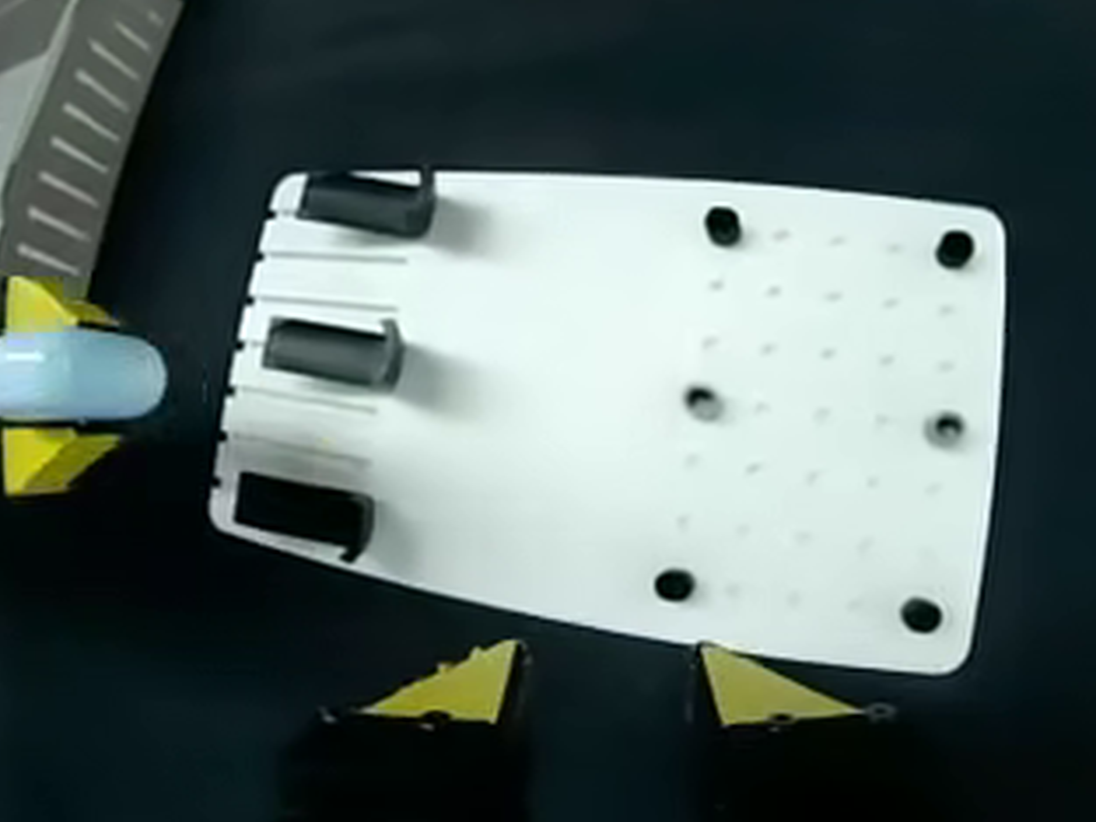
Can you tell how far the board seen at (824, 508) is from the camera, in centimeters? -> It's roughly 22.8 centimeters from the lens.
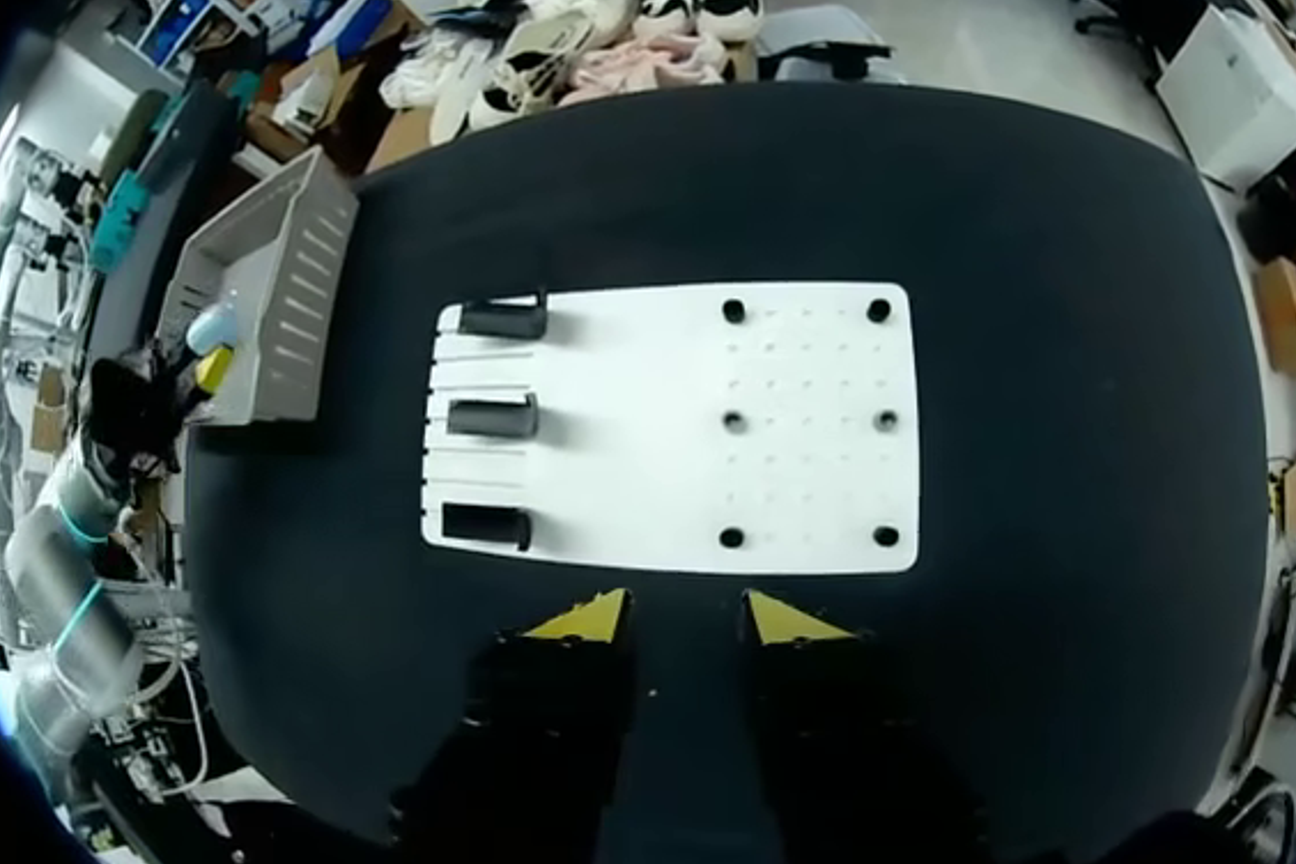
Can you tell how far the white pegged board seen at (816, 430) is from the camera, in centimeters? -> It's roughly 24.8 centimeters from the lens.
